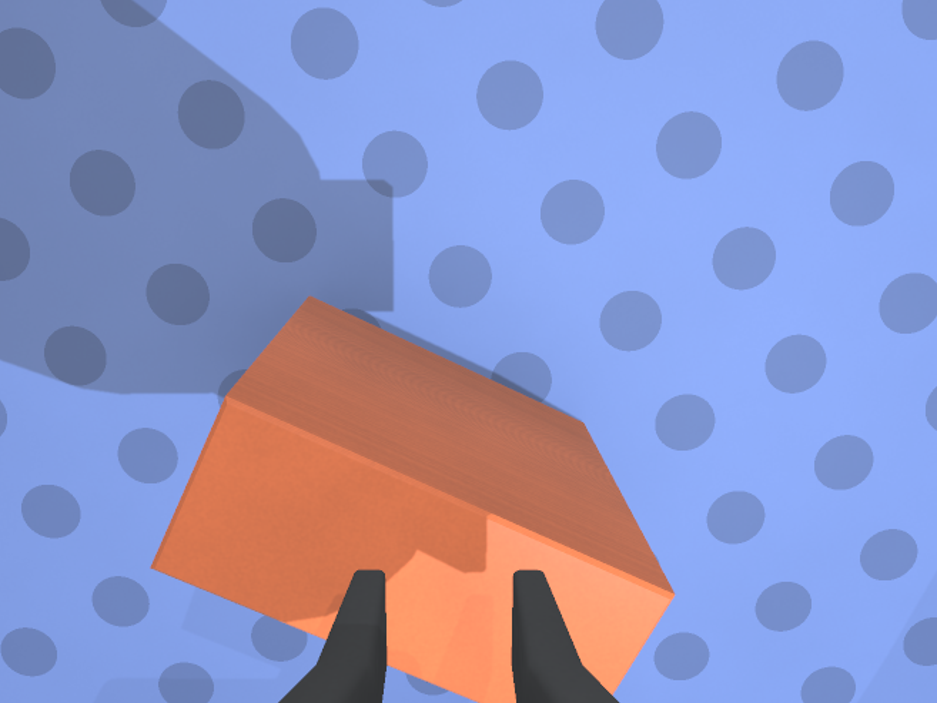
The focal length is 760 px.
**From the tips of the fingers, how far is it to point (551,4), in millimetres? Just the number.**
142

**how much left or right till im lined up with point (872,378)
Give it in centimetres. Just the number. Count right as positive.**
+11.3

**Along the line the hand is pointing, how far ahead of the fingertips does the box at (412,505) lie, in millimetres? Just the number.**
19

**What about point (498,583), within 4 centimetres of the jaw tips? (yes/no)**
Yes

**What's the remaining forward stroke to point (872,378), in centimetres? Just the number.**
10.3

